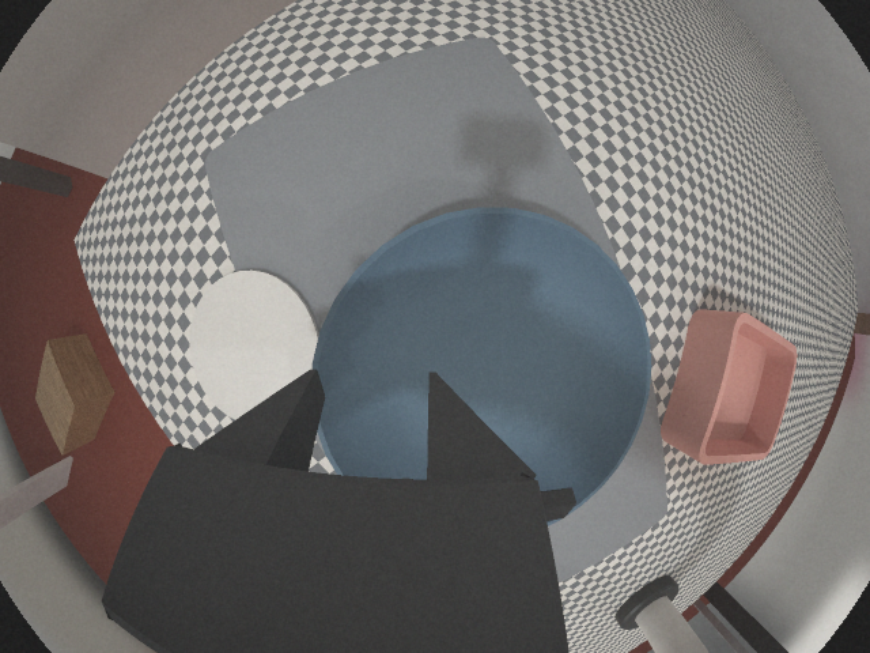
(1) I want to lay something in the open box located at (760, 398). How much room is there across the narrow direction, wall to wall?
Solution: 99 millimeters
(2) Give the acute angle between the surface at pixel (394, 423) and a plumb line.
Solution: 61°
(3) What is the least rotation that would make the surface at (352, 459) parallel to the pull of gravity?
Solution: 37°
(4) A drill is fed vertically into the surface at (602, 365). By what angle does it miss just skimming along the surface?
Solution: 51°
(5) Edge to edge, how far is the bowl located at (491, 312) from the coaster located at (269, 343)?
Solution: 26 millimeters
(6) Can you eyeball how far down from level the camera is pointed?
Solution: 84°
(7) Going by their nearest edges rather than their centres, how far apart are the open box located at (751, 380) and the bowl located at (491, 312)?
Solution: 64 millimeters
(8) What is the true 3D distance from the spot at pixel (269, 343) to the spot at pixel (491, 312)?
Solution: 131 millimeters
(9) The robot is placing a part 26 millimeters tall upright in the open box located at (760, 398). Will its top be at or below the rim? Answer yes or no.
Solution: yes
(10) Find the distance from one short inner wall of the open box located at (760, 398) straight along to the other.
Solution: 142 millimeters
